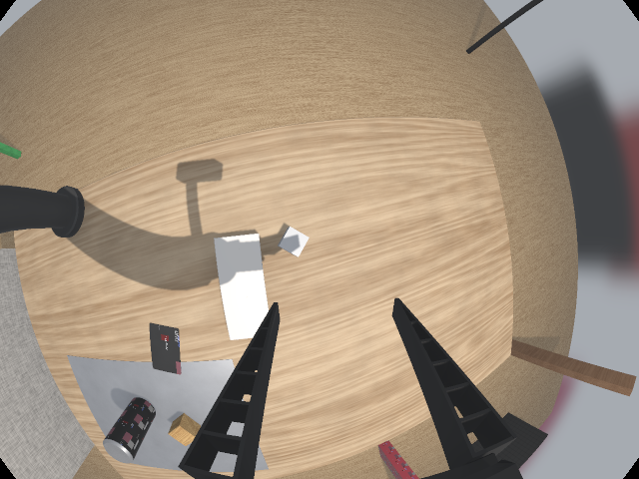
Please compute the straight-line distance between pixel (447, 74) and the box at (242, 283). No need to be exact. Somewhere around 2162 millimetres.
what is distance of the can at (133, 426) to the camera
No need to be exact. Roughly 210 millimetres.
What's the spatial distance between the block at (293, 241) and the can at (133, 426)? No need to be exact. My estimate is 400 millimetres.
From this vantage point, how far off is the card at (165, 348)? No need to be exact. The card at (165, 348) sits about 304 millimetres away.
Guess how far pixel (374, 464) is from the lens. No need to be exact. 1260 millimetres, roughly.
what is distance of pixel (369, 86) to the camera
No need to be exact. Close to 1268 millimetres.
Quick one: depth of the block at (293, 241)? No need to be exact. Around 328 millimetres.
